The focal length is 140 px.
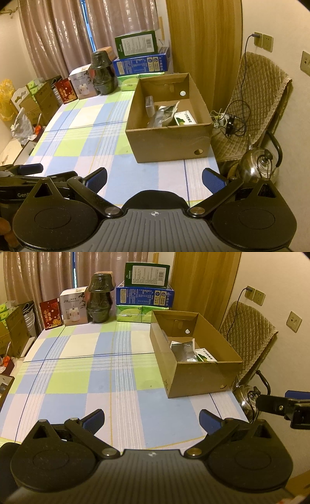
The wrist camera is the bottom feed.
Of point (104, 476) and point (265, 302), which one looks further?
point (265, 302)

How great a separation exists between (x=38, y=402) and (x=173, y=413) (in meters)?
0.410

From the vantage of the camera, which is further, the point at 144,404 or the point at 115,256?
the point at 115,256

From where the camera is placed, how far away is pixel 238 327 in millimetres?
797

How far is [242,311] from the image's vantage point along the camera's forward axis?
74.7 cm

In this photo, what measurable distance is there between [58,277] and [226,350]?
1.612m

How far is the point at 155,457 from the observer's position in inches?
2.13

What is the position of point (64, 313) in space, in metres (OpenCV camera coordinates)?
(-0.450, -0.293, 0.552)

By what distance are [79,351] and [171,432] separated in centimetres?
43.9

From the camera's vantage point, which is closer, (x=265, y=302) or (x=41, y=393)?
(x=41, y=393)

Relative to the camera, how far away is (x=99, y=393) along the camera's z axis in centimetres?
38.3

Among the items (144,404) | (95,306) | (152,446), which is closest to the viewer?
(152,446)

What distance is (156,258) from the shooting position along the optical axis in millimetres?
842

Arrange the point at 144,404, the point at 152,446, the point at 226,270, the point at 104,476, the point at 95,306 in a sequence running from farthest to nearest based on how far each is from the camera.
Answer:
the point at 226,270 > the point at 95,306 > the point at 144,404 > the point at 152,446 > the point at 104,476

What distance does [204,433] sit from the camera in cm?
33.6

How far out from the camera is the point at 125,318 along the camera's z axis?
2.152ft

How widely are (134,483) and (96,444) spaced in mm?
31

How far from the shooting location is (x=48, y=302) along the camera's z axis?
482mm

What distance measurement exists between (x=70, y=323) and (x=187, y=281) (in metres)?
0.719

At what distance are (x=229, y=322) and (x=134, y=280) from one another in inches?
27.32

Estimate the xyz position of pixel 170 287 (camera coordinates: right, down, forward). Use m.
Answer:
(0.076, -0.442, 0.640)

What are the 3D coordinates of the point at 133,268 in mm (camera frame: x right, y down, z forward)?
(-95, -449, 484)

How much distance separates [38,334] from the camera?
3.829 ft
